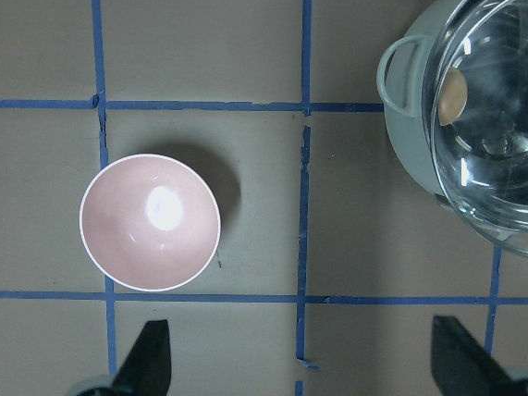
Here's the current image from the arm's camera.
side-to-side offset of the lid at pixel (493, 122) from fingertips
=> Maybe 23.6cm right.
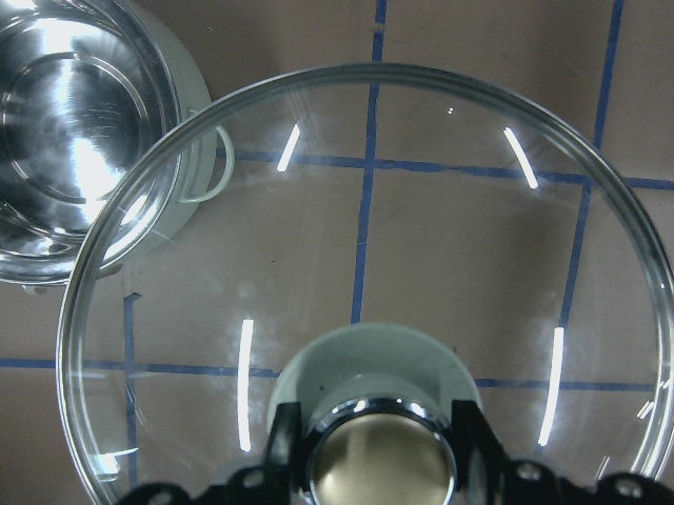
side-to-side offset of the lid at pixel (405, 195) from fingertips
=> Maybe 5.7cm right.
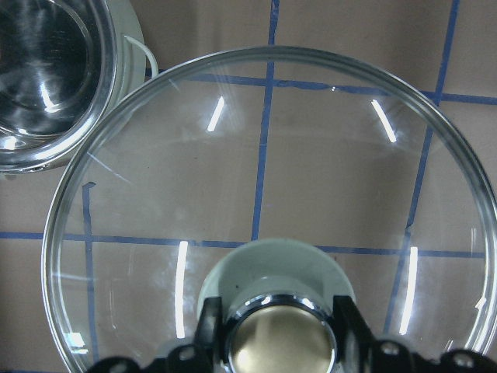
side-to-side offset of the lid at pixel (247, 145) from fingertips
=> Maybe 1.7cm left.
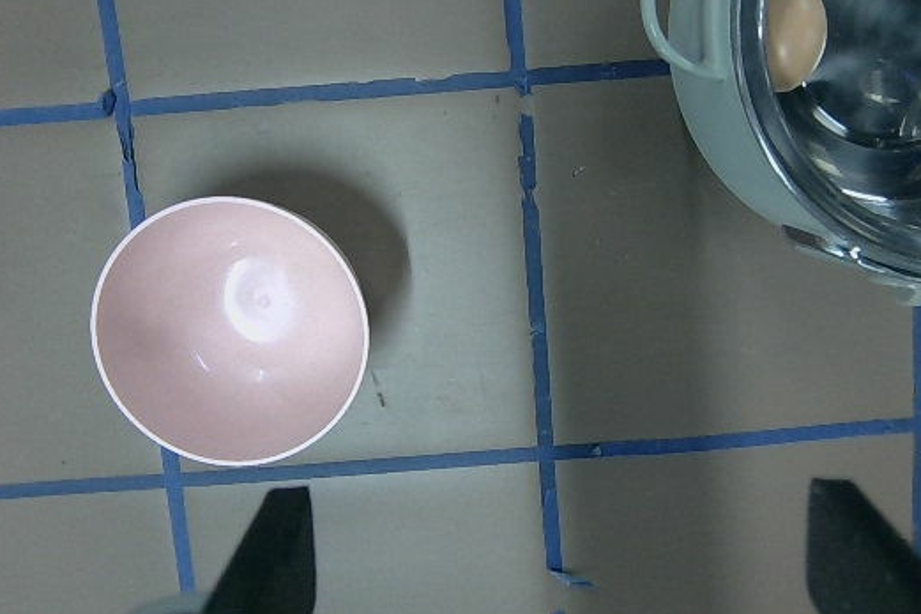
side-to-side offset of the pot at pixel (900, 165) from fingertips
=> Maybe 21.3cm right.
